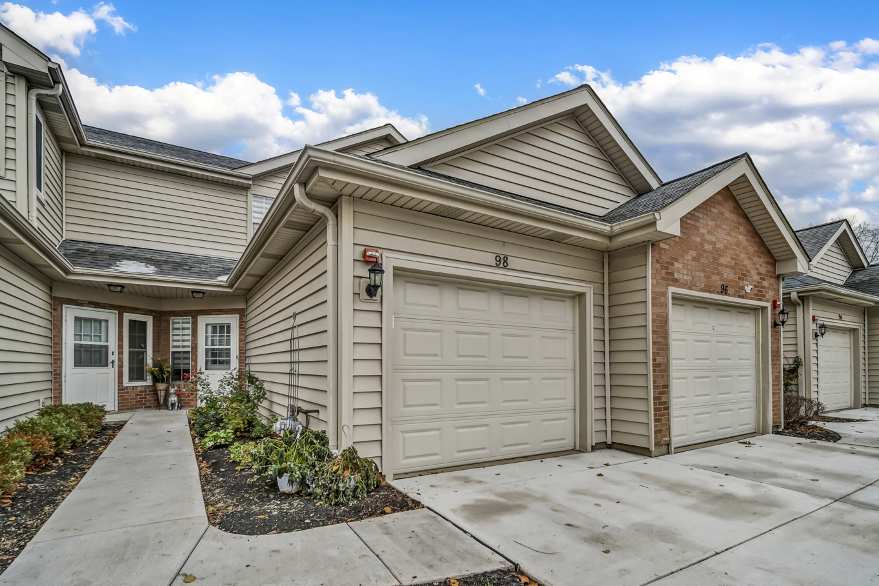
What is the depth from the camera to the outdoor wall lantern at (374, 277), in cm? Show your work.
Edges: (377, 261), (371, 298)
Physical size across the view ~ 36.8 cm
Size in the image = sqrt((377 - 371)**2 + (298 - 261)**2) = 37 px
Focal length ~ 450 px
Depth = focal length * physical size / size in the image = 450 * 36.8 / 37 = 447.6 cm
